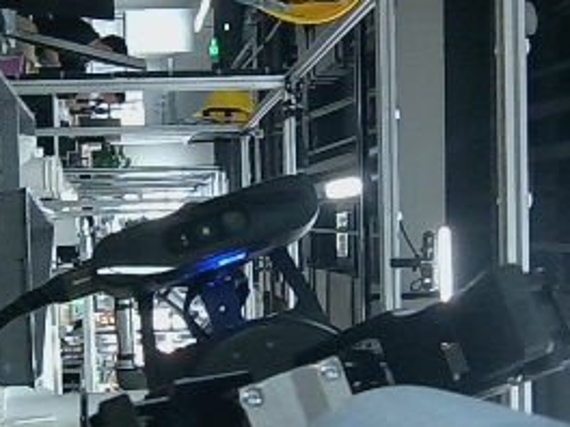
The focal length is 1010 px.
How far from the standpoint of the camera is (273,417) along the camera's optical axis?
0.897 feet

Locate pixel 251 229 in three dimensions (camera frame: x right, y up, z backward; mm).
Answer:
(-12, -6, -345)

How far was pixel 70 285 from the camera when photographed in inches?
13.41

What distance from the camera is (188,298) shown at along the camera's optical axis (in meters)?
0.342

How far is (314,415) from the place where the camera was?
0.906 feet

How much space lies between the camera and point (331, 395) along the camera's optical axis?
0.907 feet

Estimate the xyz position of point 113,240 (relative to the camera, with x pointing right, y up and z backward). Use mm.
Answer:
(-57, -9, -333)

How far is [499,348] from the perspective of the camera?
0.269 metres

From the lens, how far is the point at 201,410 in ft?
0.894

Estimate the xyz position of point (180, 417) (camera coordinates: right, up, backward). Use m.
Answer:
(-0.028, -0.055, -0.270)

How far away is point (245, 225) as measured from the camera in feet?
1.135

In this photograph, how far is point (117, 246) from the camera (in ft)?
1.088
